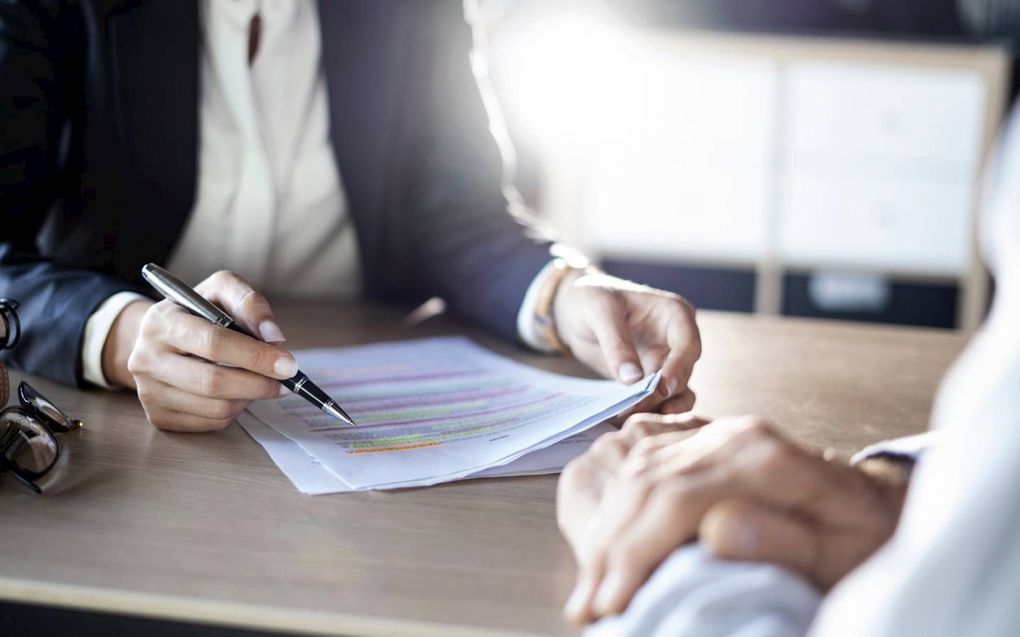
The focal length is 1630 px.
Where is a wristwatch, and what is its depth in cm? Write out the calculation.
Pixel: (550, 303)
Edge pixels: (547, 343), (563, 258)
Apparent span = sqrt((563 - 547)^2 + (343 - 258)^2) = 86 px
Physical span ≈ 5.4 cm
Distance from the camera = focal length * physical span / apparent span = 1630 * 5.4 / 86 = 102.3 cm
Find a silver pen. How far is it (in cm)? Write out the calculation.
Pixel: (227, 322)
Edge pixels: (146, 265), (354, 424)
Apparent span = sqrt((354 - 146)^2 + (424 - 265)^2) = 262 px
Physical span ≈ 13.4 cm
Distance from the camera = focal length * physical span / apparent span = 1630 * 13.4 / 262 = 83.4 cm
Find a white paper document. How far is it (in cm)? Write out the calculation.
Pixel: (431, 417)
Edge pixels: (245, 426), (655, 386)
Apparent span = sqrt((655 - 245)^2 + (426 - 386)^2) = 412 px
Physical span ≈ 21.2 cm
Distance from the camera = focal length * physical span / apparent span = 1630 * 21.2 / 412 = 83.9 cm
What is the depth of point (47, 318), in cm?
91.9
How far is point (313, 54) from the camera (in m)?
1.175
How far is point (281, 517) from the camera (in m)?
0.722
